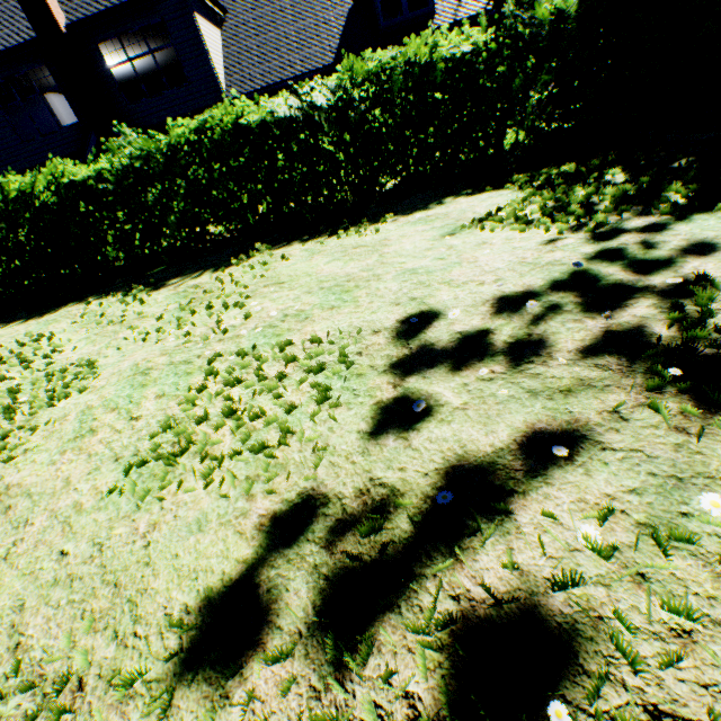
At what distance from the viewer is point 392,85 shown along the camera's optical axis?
6289mm

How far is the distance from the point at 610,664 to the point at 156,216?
371 inches

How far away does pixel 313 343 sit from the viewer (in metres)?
3.22

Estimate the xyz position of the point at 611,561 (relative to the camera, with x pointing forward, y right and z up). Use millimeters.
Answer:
(1239, 862, -691)

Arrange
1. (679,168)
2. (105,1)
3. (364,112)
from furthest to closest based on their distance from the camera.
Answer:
(105,1) > (364,112) > (679,168)

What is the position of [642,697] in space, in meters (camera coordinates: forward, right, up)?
(0.97, 0.76, -0.91)

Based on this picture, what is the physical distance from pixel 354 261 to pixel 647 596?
4.16 metres

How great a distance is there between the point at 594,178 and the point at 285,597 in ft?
18.8

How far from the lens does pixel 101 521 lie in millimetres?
2227

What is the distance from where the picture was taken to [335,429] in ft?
7.41

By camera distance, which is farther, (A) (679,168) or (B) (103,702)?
(A) (679,168)

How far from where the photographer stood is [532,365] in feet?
7.08

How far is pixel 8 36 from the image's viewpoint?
13641 mm

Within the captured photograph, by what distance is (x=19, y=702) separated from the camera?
1.49m

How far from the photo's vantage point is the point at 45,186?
24.7ft

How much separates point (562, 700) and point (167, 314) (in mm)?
5830

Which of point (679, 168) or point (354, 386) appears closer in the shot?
point (354, 386)

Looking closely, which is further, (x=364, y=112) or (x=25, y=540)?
(x=364, y=112)

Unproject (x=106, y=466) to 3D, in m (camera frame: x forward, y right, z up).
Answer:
(2.64, -1.86, -0.78)

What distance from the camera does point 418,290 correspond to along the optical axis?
135 inches

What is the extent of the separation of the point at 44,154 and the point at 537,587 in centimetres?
2228

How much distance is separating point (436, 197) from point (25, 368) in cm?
685

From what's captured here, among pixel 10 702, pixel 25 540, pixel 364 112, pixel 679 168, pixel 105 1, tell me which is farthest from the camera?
pixel 105 1
